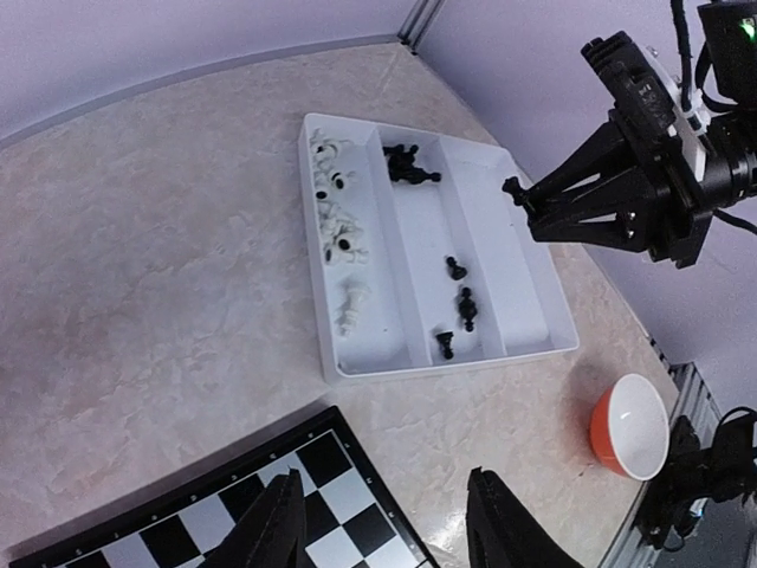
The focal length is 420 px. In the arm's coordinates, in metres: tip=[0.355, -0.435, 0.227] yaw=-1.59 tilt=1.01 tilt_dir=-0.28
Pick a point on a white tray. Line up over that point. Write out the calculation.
White tray: at (461, 218)
Going straight down, the gripper lands at: (270, 490)
Offset right in the picture ≈ 0.170 m
Offset up in the picture ≈ 0.265 m
Picture right, in the arm's axes = (cos(yaw), sin(yaw)) = (cos(-1.59), sin(-1.59)) = (-0.019, -1.000)
Picture up, in the arm's axes = (-sin(yaw), cos(yaw)) = (1.000, -0.019)
Move = offset right × picture right + offset up × picture up = 0.170 × (-0.019, -1.000) + 0.265 × (1.000, -0.019) = (0.262, -0.175) m
Target = tip + move = (0.355, -0.435) + (0.262, -0.175) = (0.617, -0.610) m
Length of the move = √(0.262² + (-0.175)²) = 0.315 m
Lined up to begin with (within 0.02 m)? 0.315 ≥ 0.02, so no
